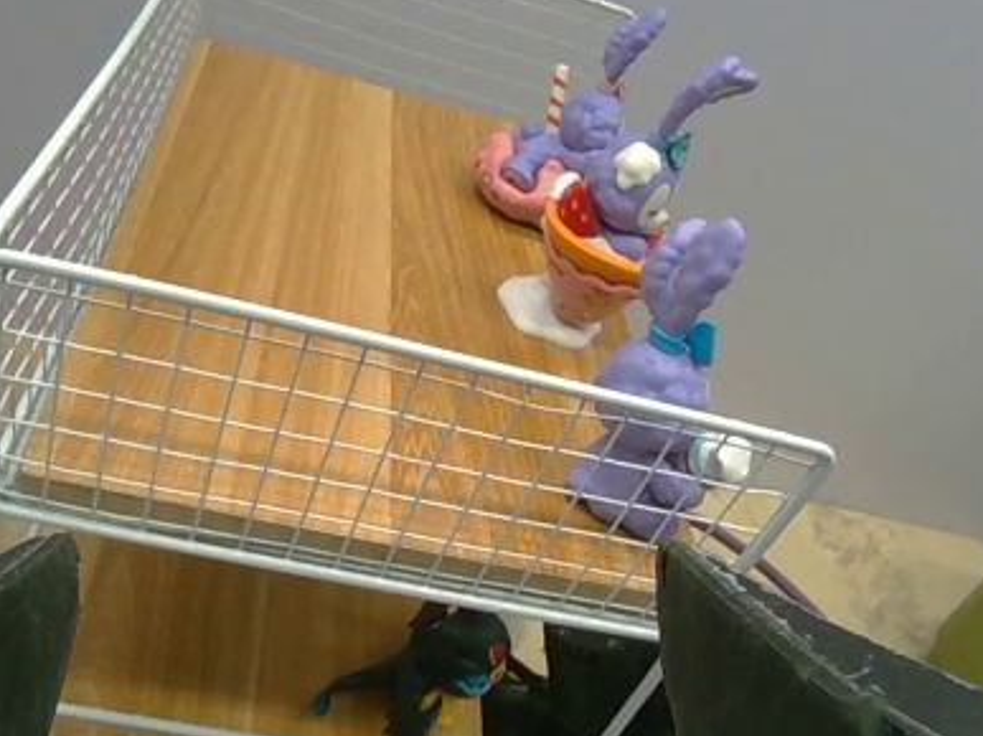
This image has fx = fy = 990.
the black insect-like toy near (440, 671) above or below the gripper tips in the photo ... Below
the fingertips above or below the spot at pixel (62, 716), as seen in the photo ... Above
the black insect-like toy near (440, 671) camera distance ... 39.2 centimeters
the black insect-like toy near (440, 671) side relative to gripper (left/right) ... Right
